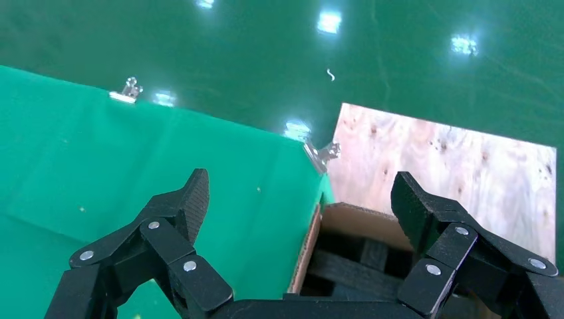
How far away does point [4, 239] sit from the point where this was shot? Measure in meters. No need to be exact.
Depth: 0.59 meters.
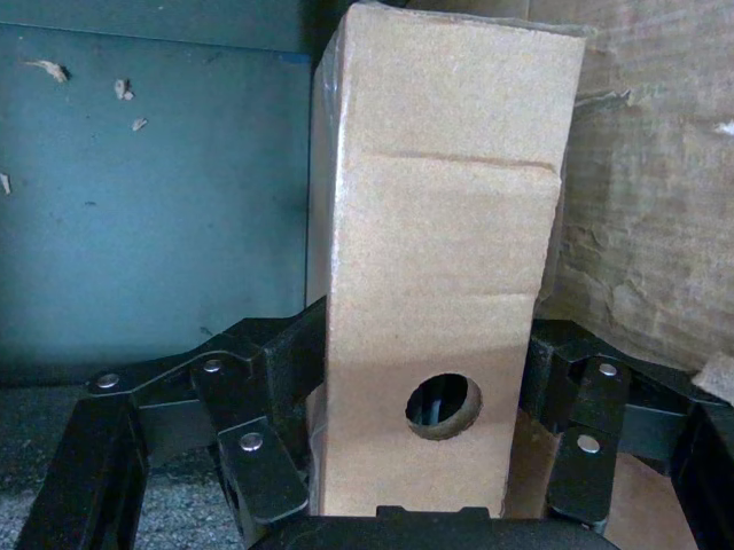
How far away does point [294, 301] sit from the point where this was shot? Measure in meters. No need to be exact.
Depth: 0.28 meters.
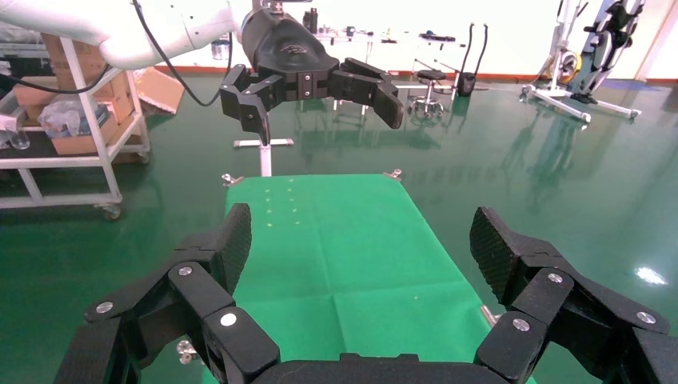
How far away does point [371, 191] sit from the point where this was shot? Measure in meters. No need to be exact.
Depth: 1.15 meters.
